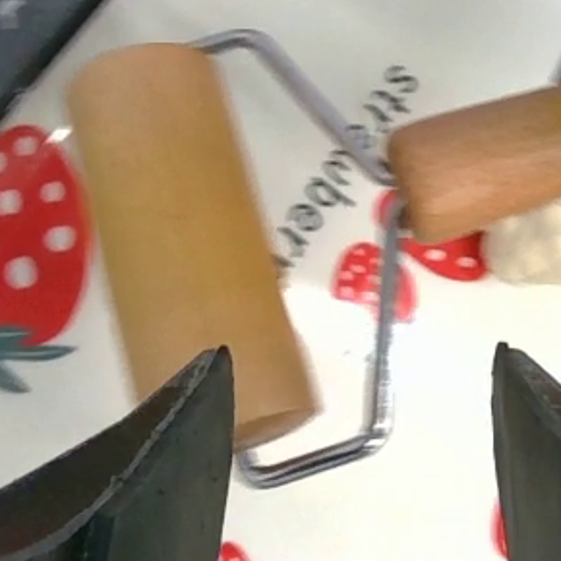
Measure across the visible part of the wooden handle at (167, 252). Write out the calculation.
True span ≈ 3.8 cm
Edges: (107, 271), (263, 224)
Span in pixels = sqrt((263 - 107)^2 + (271 - 224)^2) = 163 px
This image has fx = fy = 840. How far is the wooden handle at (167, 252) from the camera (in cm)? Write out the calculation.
Distance = focal length * true span / span in pixels = 840 * 3.8 / 163 = 19.6 cm
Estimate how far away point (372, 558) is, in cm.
30.5
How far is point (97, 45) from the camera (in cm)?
28.8
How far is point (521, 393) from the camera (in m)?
0.120
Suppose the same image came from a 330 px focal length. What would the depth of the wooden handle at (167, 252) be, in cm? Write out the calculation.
Distance = focal length * true span / span in pixels = 330 * 3.8 / 163 = 7.7 cm
